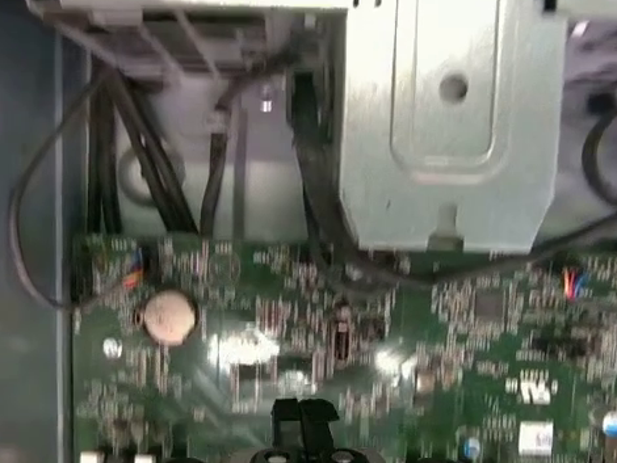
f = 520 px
Tell me which of the silver drive cage at (440, 99) and the point at (233, 105) sits nearer to the lens. Answer: The silver drive cage at (440, 99)
Distance of the silver drive cage at (440, 99) relative to the point at (357, 163)? Answer: Approximately 23 mm
From the camera, how far is the point at (441, 122)? Answer: Approximately 117 mm
Where along the depth axis is the point at (93, 299), counting from the camera? Answer: Approximately 198 mm
If I drew a straight line from the point at (93, 299) to the point at (13, 405), how long would it be? Answer: Approximately 48 mm
Is the point at (357, 163) more distant from the camera than 190 mm? (yes/no) Answer: No
Camera distance of the point at (13, 405)? Answer: Approximately 163 mm
